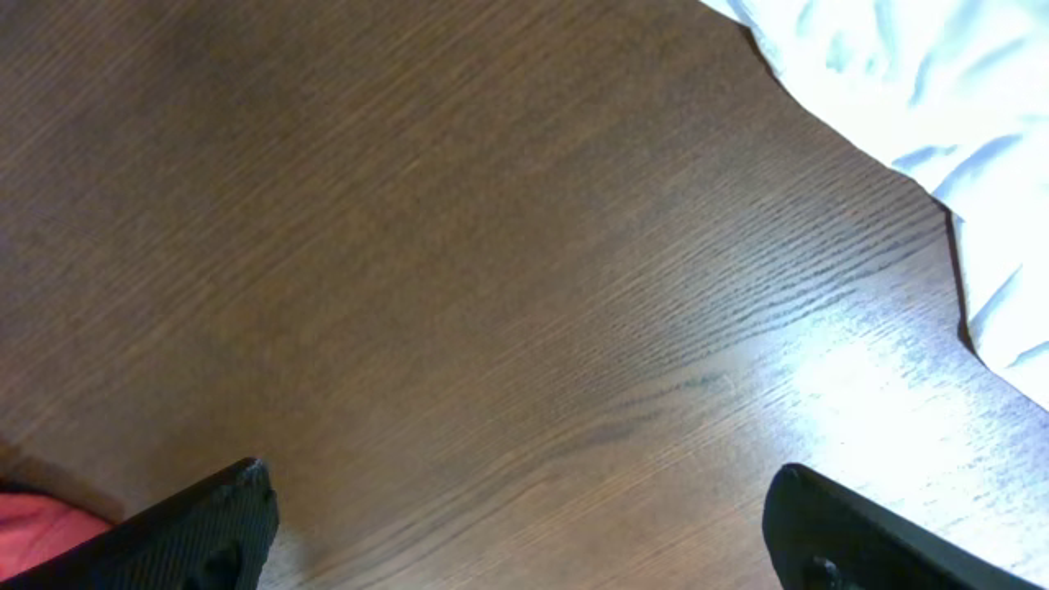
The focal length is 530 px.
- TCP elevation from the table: 16.4 centimetres
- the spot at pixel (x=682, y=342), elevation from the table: 0.0 centimetres
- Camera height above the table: 24.6 centimetres
